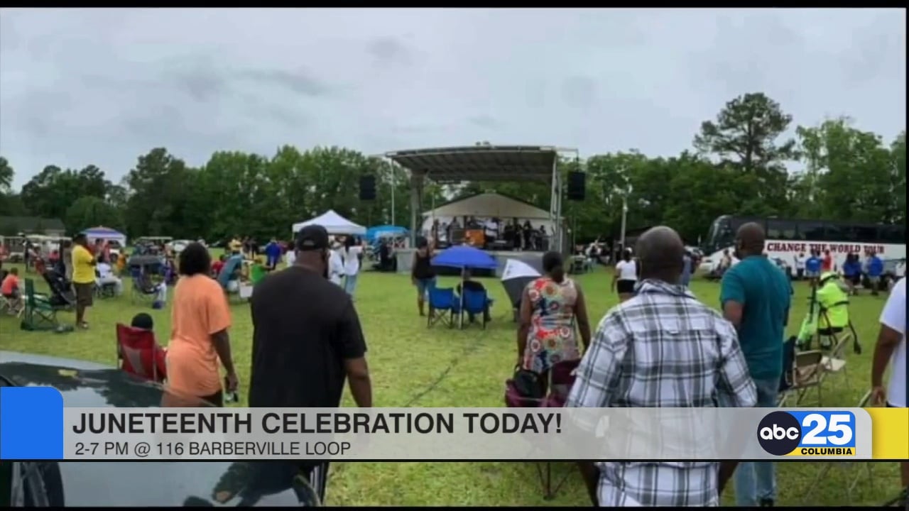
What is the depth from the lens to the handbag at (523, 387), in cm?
425.0
